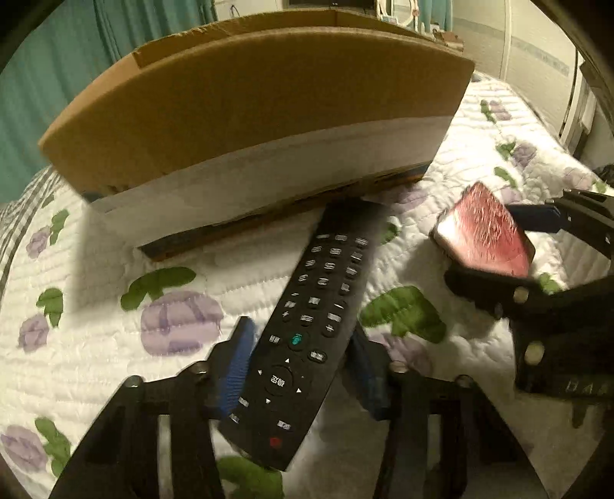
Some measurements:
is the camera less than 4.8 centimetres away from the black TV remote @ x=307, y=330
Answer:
No
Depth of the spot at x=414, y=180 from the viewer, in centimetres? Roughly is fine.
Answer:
15 centimetres
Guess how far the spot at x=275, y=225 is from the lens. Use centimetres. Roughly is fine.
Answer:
14 centimetres
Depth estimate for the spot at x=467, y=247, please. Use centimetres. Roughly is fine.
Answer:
10 centimetres
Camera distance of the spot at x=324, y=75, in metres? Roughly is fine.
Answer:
0.07 metres
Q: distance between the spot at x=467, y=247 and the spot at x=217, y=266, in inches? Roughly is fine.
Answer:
5 inches
